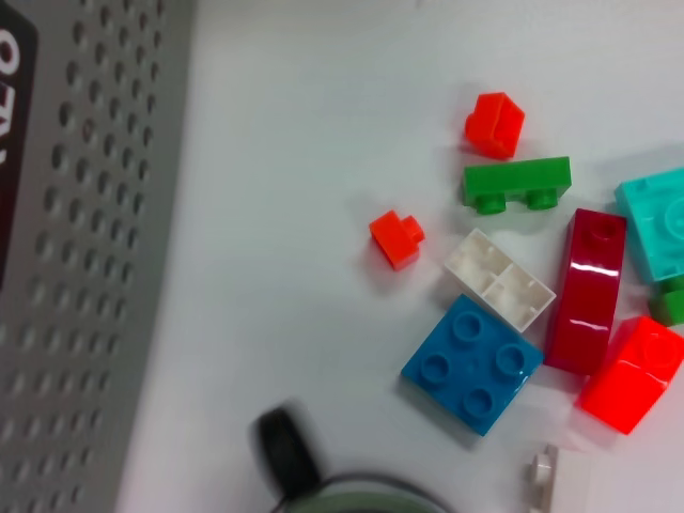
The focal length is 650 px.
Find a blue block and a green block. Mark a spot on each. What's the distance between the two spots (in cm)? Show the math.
Blue block: at (473, 362), depth ≈ 19.6 cm
Green block: at (532, 182), depth ≈ 20.0 cm
Gap across the image ≈ 5.8 cm
Depth gap = 20.0 - 19.6 = 0.4 cm
Total distance = sqrt(gap across the image^2 + depth gap^2) = sqrt(5.8^2 + 0.4^2) = 5.8 cm
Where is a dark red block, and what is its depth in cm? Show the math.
Position in the image: (580, 325)
Opposite edges: (571, 371), (603, 213)
Apparent span = sqrt((603 - 571)^2 + (371 - 213)^2) = 161 px
Physical span ≈ 4.9 cm
Distance = focal length * physical span / apparent span = 650 * 4.9 / 161 = 19.8 cm
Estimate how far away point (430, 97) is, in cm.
22.4
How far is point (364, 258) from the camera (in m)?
0.217
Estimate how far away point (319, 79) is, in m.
0.230
